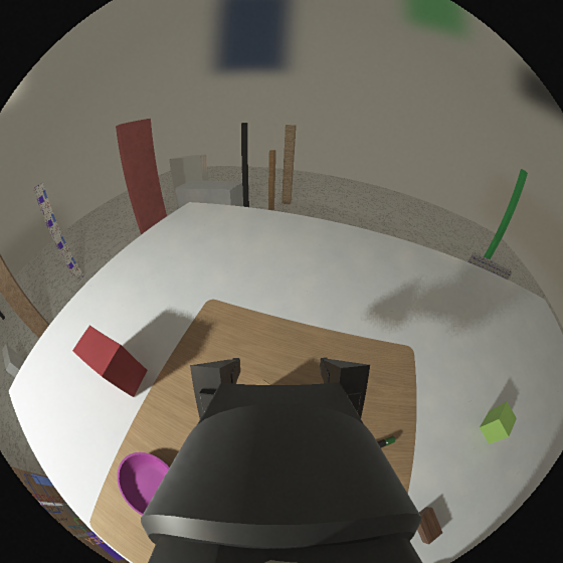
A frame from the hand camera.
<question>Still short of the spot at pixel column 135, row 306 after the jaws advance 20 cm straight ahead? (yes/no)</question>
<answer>No</answer>
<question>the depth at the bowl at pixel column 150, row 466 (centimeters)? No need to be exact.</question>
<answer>Approx. 12 cm</answer>
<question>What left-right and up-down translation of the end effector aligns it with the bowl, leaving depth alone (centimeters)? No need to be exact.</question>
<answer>Left by 14 cm / down by 14 cm</answer>
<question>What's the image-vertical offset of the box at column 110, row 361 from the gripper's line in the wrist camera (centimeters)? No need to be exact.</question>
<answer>Down by 2 cm</answer>
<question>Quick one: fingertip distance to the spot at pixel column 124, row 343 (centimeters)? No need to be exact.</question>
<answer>Approx. 26 cm</answer>
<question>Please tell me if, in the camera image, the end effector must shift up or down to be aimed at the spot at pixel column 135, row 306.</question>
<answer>Up</answer>
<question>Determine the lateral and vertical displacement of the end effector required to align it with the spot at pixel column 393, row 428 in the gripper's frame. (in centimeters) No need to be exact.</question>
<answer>Right by 14 cm / down by 11 cm</answer>
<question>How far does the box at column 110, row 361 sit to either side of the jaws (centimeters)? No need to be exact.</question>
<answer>Left by 18 cm</answer>
